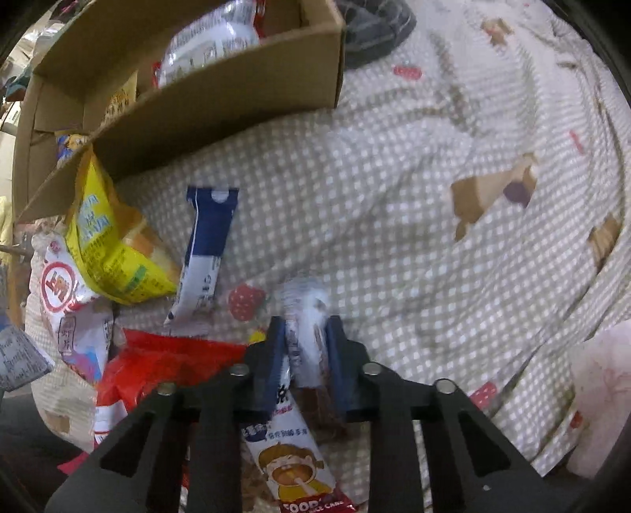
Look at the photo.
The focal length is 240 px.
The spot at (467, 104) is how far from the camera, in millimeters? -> 114 millimeters
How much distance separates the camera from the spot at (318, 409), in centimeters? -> 10.4 centimeters
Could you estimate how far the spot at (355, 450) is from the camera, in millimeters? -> 98 millimeters
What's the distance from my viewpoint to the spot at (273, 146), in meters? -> 0.127 meters
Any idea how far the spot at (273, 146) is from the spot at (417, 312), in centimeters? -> 11.8 centimeters
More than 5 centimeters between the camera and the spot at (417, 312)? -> yes
